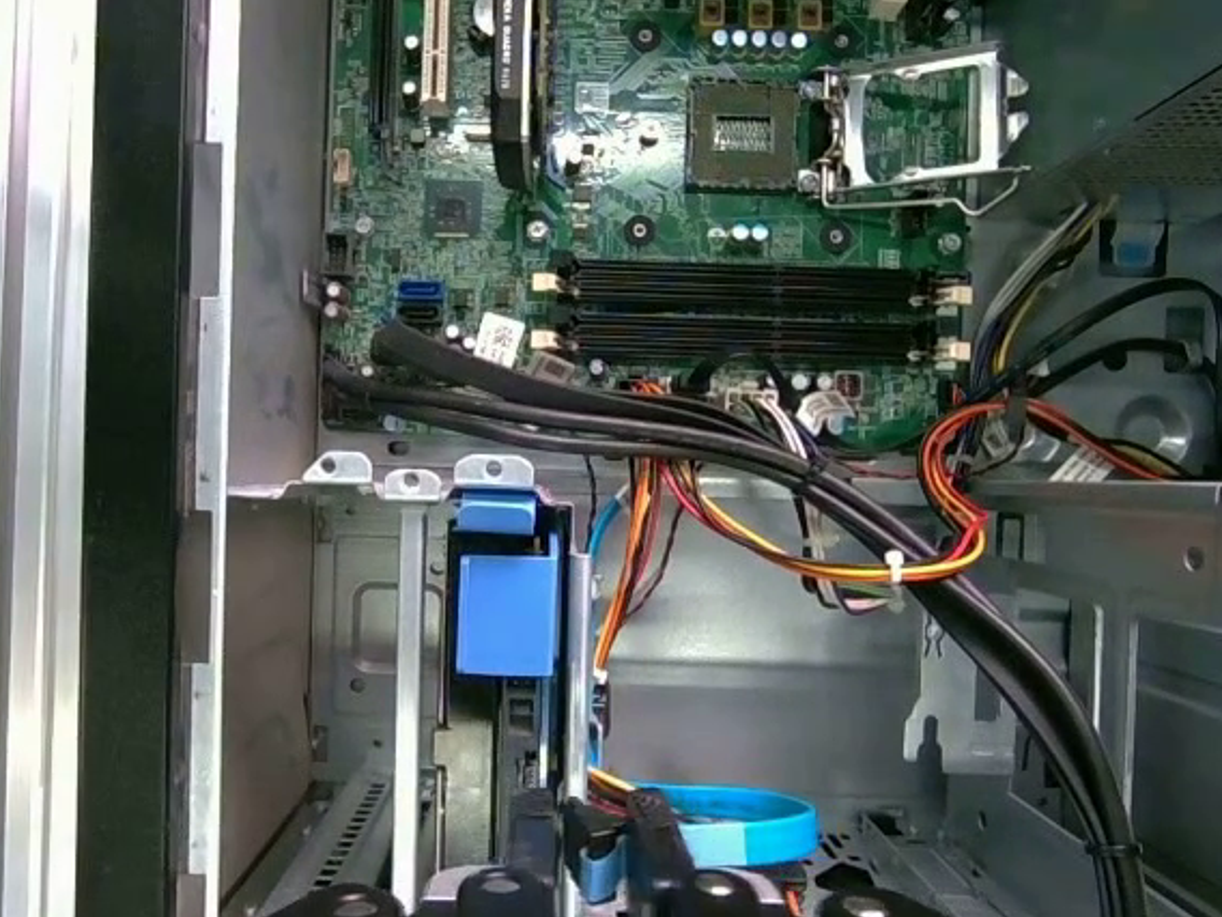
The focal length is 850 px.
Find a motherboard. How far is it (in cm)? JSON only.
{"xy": [575, 145], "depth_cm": 32.5}
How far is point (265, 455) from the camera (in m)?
0.27
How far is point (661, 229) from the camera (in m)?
0.32
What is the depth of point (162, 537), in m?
0.17
